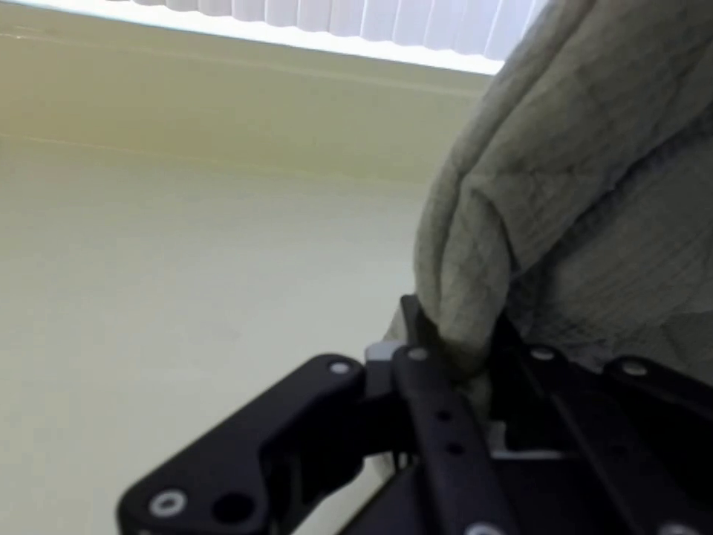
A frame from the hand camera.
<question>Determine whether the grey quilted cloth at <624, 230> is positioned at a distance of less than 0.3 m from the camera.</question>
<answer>yes</answer>
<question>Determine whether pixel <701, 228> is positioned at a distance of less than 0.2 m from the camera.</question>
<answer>yes</answer>
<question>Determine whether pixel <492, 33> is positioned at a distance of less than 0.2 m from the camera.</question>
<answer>no</answer>
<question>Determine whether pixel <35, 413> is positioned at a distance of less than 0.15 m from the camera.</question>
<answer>no</answer>
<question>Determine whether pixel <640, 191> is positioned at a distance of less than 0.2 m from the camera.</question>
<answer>yes</answer>
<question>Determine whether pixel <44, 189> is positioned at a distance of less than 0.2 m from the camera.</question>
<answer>no</answer>
